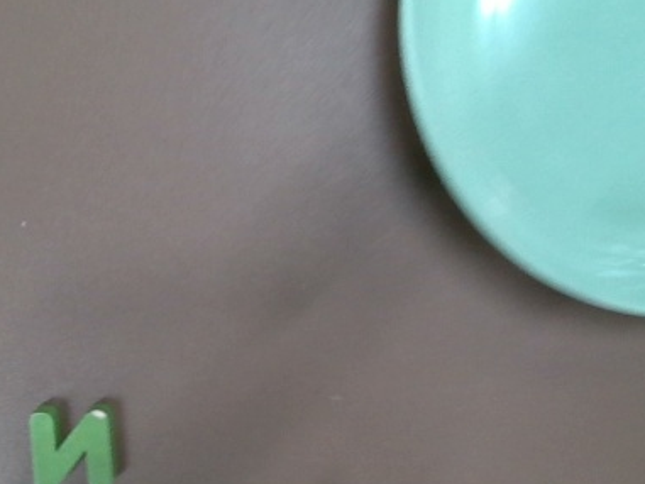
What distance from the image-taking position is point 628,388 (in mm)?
256

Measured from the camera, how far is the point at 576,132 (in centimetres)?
24.4

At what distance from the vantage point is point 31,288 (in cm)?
23.6

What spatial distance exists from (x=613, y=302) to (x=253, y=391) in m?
0.131

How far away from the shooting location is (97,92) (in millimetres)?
235

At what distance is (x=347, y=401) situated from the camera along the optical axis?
0.248 meters

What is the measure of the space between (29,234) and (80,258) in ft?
0.067

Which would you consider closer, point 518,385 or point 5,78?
point 5,78

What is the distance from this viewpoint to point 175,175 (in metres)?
0.239

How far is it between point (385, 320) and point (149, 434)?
3.93 inches

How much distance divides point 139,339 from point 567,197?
6.52 inches

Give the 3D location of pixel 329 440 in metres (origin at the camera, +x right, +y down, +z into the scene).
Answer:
(0.002, 0.077, 0.248)

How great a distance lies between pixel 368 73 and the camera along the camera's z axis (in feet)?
0.793

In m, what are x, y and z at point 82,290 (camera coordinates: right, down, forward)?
(-0.090, 0.018, 0.238)

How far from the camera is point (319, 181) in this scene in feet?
0.796
